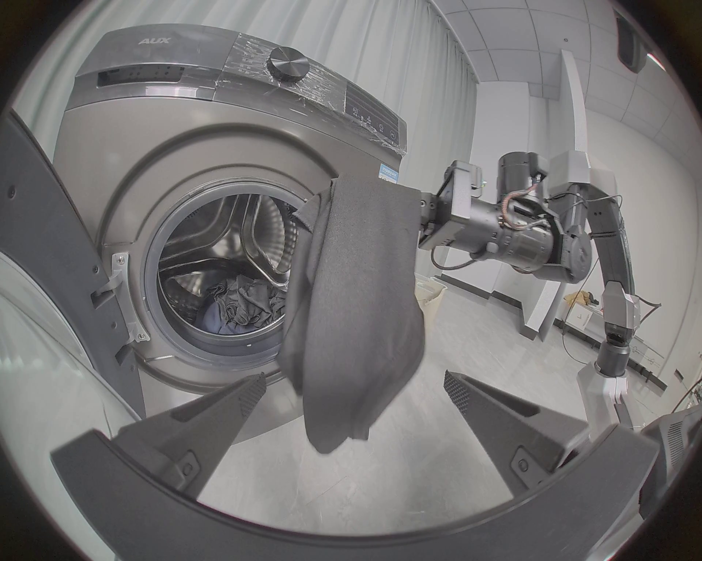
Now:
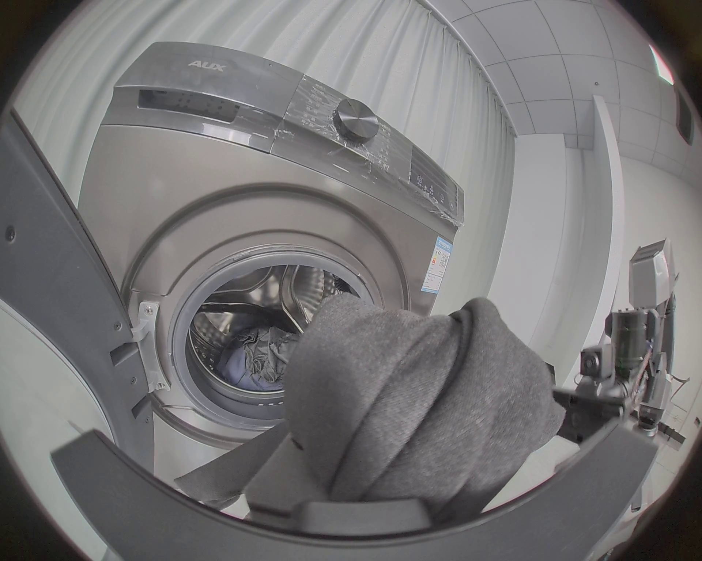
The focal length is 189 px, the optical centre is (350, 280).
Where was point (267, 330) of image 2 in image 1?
[235, 279]
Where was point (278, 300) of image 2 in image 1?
[241, 252]
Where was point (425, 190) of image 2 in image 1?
[362, 120]
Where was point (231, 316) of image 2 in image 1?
[200, 275]
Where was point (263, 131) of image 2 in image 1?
[207, 83]
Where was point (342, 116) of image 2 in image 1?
[275, 62]
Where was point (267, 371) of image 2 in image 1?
[240, 315]
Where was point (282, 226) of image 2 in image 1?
[229, 161]
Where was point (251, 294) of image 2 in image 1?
[215, 249]
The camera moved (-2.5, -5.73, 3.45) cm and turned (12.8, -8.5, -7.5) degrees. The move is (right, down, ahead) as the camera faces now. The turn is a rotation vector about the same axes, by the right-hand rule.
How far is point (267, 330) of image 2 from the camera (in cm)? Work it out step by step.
Match in image 1: (235, 279)
Lens distortion: too large to triangulate
Estimated depth: about 43.8 cm
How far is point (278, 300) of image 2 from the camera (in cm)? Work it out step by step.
Match in image 1: (241, 252)
Lens distortion: too large to triangulate
Estimated depth: about 50.5 cm
